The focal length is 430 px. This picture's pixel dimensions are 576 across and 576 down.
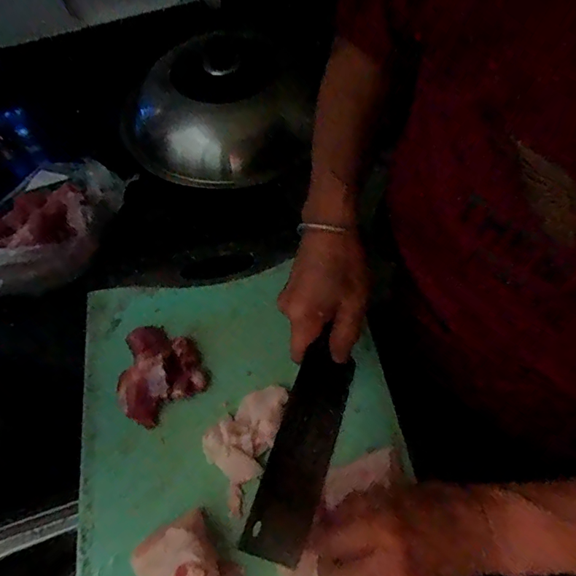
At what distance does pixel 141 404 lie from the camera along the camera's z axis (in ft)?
1.354

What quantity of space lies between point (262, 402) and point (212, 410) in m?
0.051

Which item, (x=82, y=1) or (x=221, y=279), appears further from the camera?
(x=82, y=1)

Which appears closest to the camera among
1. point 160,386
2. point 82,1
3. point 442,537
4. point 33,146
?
point 442,537

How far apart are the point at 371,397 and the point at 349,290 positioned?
132 millimetres

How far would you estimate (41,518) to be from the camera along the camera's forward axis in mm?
416

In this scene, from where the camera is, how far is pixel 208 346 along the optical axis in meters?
0.455

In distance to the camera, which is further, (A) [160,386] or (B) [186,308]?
(B) [186,308]

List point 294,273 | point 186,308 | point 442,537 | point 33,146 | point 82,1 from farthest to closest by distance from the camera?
point 33,146, point 82,1, point 186,308, point 294,273, point 442,537

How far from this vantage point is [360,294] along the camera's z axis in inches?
13.75

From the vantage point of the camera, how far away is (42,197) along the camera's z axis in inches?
20.87

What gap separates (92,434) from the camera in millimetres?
413

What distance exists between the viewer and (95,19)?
73.3cm

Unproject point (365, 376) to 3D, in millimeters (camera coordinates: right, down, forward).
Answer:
(78, 88, 431)

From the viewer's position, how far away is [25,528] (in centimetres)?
41.4

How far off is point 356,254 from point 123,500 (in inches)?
11.88

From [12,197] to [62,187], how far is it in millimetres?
58

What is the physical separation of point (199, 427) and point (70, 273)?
9.07 inches

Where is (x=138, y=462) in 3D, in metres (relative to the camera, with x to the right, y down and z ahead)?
(-0.140, 0.164, 0.406)

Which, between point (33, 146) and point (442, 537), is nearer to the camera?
point (442, 537)

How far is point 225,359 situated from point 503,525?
0.278m

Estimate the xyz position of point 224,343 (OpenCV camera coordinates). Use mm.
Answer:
(-67, 58, 458)

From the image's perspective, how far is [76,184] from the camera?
0.543 metres
